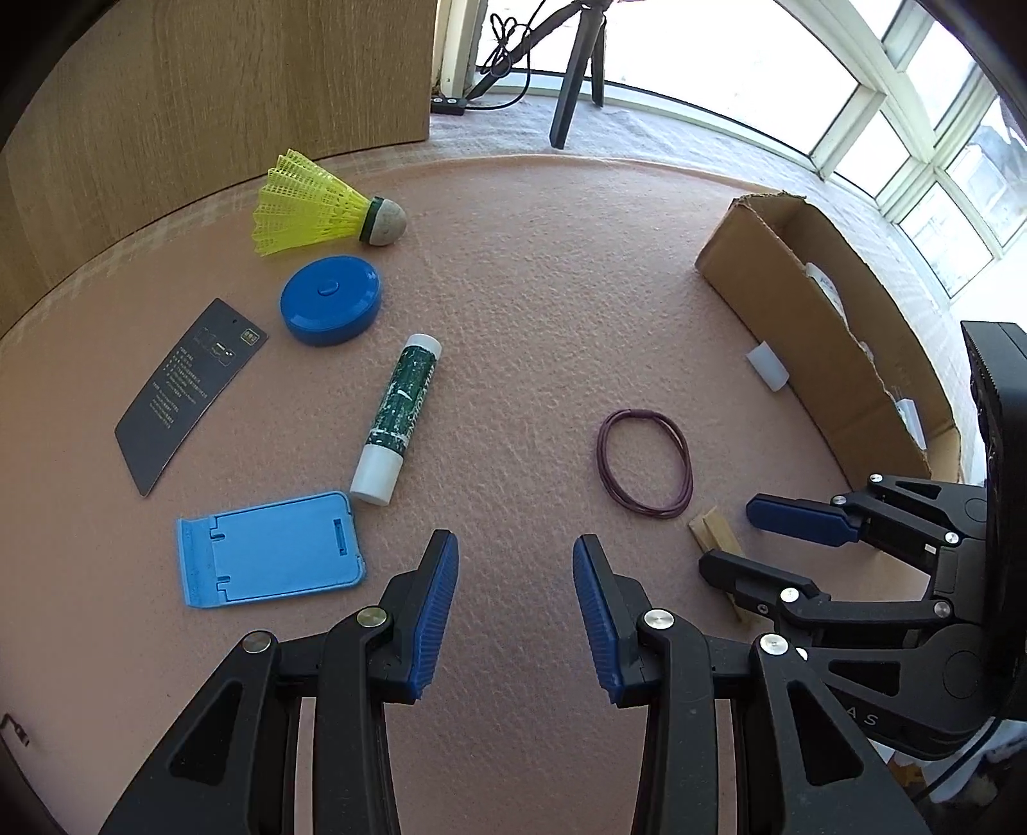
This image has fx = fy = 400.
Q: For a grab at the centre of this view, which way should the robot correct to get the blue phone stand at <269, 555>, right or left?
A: left
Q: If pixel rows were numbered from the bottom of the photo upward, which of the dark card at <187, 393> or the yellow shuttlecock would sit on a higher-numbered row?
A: the yellow shuttlecock
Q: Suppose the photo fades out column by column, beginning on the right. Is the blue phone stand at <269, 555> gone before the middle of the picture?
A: no
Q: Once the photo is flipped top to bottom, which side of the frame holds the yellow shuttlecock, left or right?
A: left
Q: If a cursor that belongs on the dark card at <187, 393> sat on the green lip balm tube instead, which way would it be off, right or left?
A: right
